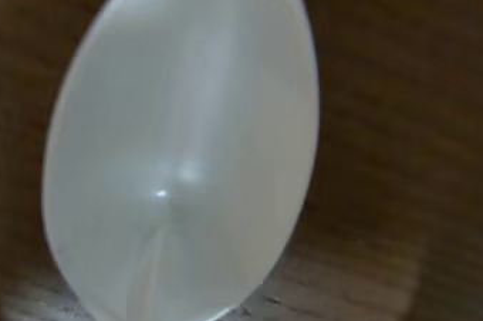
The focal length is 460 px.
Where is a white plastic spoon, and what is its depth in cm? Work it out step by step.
Pixel: (182, 134)
Endpoints: (46, 221), (294, 221)
Size in pixels = 294 - 46 = 248 px
Real size: about 4.2 cm
Depth = focal length * real size / size in pixels = 460 * 4.2 / 248 = 7.8 cm
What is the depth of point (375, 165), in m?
0.076
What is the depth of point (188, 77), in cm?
6.7
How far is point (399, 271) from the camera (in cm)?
8.5
